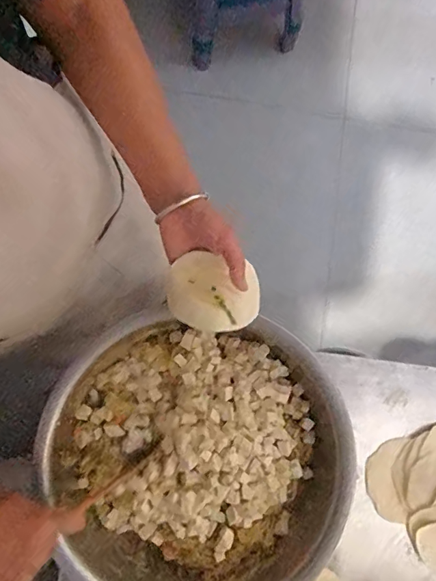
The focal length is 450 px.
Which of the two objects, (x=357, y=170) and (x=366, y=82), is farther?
(x=366, y=82)

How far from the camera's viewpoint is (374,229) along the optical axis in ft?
5.14

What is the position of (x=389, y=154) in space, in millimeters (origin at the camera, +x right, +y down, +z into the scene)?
(611, -484, 1602)

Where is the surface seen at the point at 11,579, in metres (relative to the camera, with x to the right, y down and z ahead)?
(-0.195, 0.273, 0.424)

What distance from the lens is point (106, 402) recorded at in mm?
604

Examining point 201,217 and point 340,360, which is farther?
point 340,360

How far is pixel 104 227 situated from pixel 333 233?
1236 mm

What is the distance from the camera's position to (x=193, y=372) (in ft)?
2.01

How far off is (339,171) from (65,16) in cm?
141.8

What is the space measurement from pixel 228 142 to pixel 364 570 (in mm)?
1486

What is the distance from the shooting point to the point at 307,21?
1.76 metres

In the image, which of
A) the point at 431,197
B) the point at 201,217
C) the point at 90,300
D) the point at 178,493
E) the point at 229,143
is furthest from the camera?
the point at 229,143

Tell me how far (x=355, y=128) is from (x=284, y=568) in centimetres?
153.2

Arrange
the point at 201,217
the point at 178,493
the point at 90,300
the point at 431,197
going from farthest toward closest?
1. the point at 431,197
2. the point at 90,300
3. the point at 178,493
4. the point at 201,217

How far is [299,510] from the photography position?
598mm

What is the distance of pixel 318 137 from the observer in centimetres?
170.9

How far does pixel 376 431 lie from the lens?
68.5 cm

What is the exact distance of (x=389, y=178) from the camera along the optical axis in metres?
1.57

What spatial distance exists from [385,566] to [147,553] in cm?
35.7

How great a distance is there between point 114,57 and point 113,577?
1.931 feet

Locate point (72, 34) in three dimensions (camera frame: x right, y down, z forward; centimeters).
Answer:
(-12.7, -22.3, 39.0)

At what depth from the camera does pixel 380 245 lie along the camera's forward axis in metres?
1.56

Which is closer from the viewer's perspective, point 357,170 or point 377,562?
point 377,562
